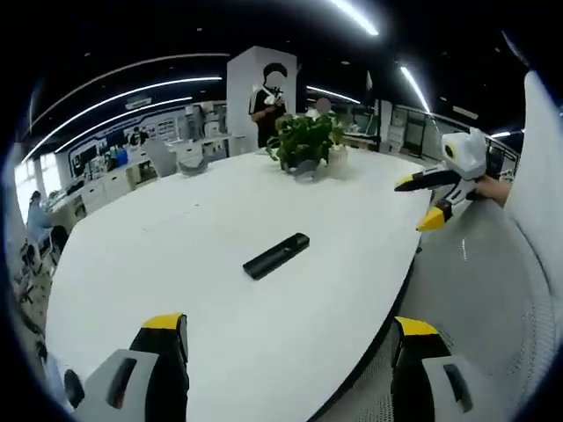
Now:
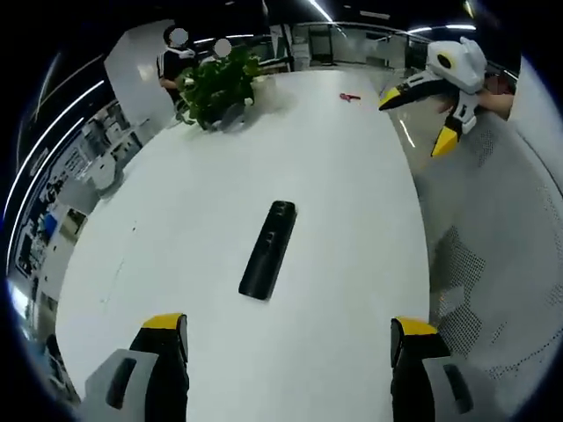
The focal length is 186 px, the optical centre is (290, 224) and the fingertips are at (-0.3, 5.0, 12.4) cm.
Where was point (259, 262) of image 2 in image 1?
[265, 258]
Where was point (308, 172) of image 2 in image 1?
[334, 226]
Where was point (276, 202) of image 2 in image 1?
[299, 233]
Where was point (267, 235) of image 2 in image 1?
[283, 248]
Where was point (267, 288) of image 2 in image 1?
[260, 274]
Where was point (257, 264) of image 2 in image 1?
[263, 259]
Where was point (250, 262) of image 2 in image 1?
[260, 256]
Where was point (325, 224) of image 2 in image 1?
[323, 259]
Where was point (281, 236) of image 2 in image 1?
[290, 252]
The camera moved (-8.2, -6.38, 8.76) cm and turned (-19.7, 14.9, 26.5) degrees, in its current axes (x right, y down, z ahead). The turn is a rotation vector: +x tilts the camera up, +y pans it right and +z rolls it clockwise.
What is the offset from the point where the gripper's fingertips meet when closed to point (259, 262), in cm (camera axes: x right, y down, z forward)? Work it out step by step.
Match in image 1: (265, 258)
Lens distortion: small
With the camera's turn undone = (265, 258) rotated by (19.7, -14.9, -26.5) degrees = (219, 215)
Disparity in y = 215 - 262 = -47 px
Pixels from centre = 215 - 224 = -9 px
Depth = (focal length × move down - pixels from centre × move ahead) / disparity = (186 × (-6.38) - (-9) × 8.76) / (-47) = (-1186.68 - (-78.84)) / (-47) = -1107.84 / (-47) = 23.6 cm
Right of the camera ≈ -4.1 cm
Down from the camera ≈ 4.9 cm
From the fingertips = (right, down, depth) - fingertips = (-4.1, 4.9, 23.6) - (-0.3, 5.0, 12.4) = (-3.8, -0.1, 11.2) cm
Between the fingers? no
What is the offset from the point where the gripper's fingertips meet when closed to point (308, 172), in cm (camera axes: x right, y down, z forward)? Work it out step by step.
Match in image 1: (334, 226)
Lens distortion: small
With the camera's turn undone = (334, 226) rotated by (19.7, -14.9, -26.5) degrees = (268, 152)
Disparity in x = 268 - 308 = -40 px
Pixels from centre = 268 - 290 = -22 px
Depth = (focal length × move right - pixels from centre × move ahead) / disparity = (186 × (-8.2) - (-22) × 8.76) / (-40) = (-1525.2 - (-192.72)) / (-40) = -1332.48 / (-40) = 33.3 cm
Right of the camera ≈ 3.3 cm
Down from the camera ≈ -9.6 cm
From the fingertips = (right, down, depth) - fingertips = (3.3, -9.6, 33.3) - (-0.3, 5.0, 12.4) = (3.6, -14.6, 20.9) cm
Between the fingers? no
